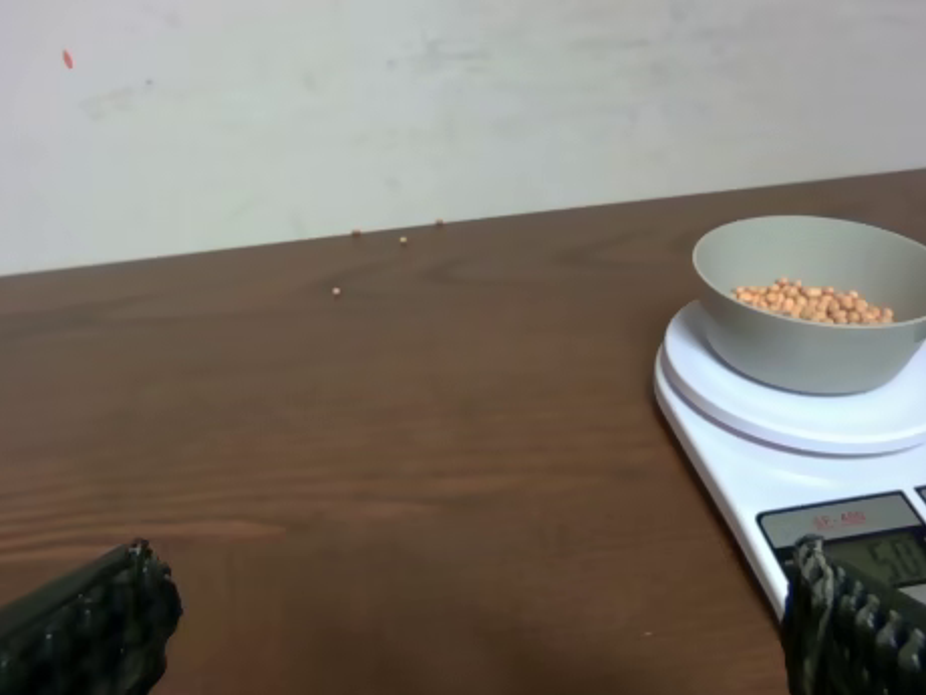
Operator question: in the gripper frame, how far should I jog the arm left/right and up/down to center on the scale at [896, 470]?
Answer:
right by 18 cm, then down by 10 cm
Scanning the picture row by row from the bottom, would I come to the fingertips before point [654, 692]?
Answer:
no
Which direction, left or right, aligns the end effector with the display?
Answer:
right
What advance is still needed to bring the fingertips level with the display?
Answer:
12 cm
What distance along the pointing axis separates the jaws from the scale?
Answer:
17 cm
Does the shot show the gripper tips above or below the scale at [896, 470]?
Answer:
below
